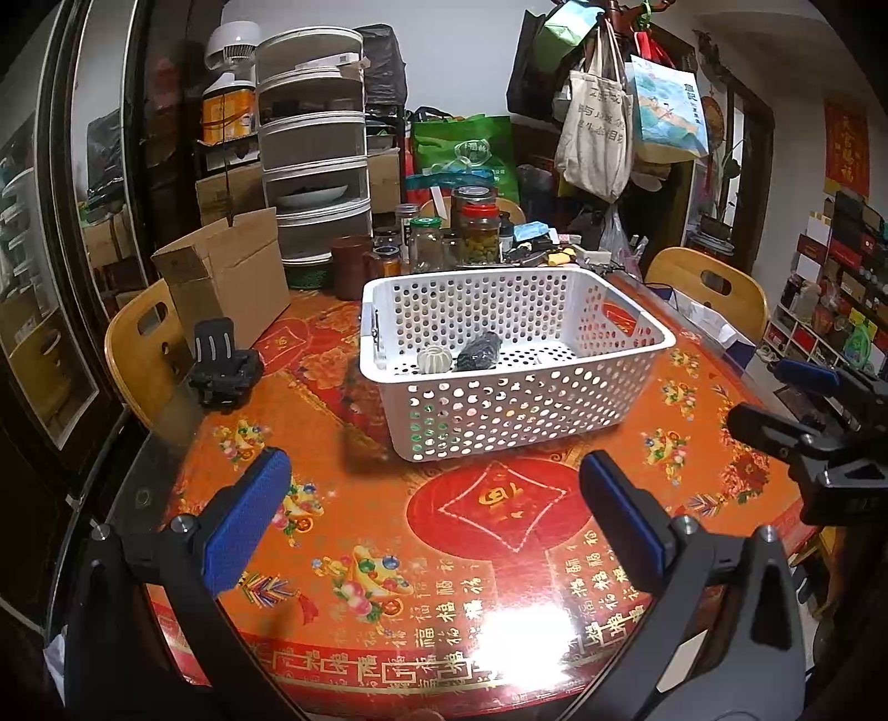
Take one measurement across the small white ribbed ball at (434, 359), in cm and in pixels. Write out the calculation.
Real size ≈ 4.4 cm
Edge pixels: (417, 359), (452, 359)
Size in the image = 452 - 417 = 35 px
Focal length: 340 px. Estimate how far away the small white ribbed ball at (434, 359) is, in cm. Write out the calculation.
Depth = focal length * real size / size in the image = 340 * 4.4 / 35 = 42.7 cm
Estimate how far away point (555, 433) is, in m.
0.326
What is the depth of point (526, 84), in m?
0.780
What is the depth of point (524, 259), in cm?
73.4
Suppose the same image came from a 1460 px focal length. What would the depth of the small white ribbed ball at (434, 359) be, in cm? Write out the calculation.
Depth = focal length * real size / size in the image = 1460 * 4.4 / 35 = 183.5 cm
